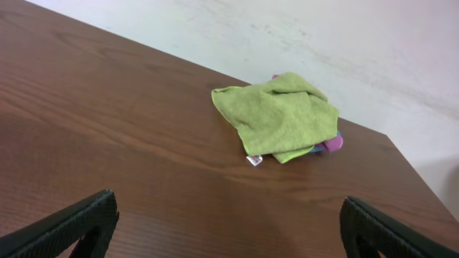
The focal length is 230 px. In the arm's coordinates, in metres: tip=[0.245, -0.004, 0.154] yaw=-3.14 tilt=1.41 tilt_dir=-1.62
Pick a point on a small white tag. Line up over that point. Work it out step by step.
Small white tag: at (252, 159)
Going straight down, the gripper lands: below the picture
Offset right in the picture: about 0.091 m
Offset up in the picture: about 0.235 m
Picture right, in the arm's axes = (cos(yaw), sin(yaw)) = (cos(-3.14), sin(-3.14)) = (-1.000, -0.002)
Picture up, in the arm's axes = (-sin(yaw), cos(yaw)) = (0.002, -1.000)
Move = offset right * picture right + offset up * picture up = 0.091 * (-1.000, -0.002) + 0.235 * (0.002, -1.000) = (-0.091, -0.235) m
Target = tip + move = (0.245, -0.004) + (-0.091, -0.235) = (0.154, -0.239) m
Length of the move = sqrt((-0.091)^2 + (-0.235)^2) = 0.252 m
Lined up already (within 0.02 m)? 0.252 >= 0.02, so no
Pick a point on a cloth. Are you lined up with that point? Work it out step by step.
Cloth: at (276, 118)
Going straight down, the gripper lands: below the picture
Offset right in the picture: about 0.111 m
Offset up in the picture: about 0.272 m
Picture right, in the arm's axes = (cos(yaw), sin(yaw)) = (cos(-3.14), sin(-3.14)) = (-1.000, -0.002)
Picture up, in the arm's axes = (-sin(yaw), cos(yaw)) = (0.002, -1.000)
Move = offset right * picture right + offset up * picture up = 0.111 * (-1.000, -0.002) + 0.272 * (0.002, -1.000) = (-0.110, -0.272) m
Target = tip + move = (0.245, -0.004) + (-0.110, -0.272) = (0.135, -0.276) m
Length of the move = sqrt((-0.110)^2 + (-0.272)^2) = 0.293 m
Lined up (within 0.02 m)? 0.293 >= 0.02, so no
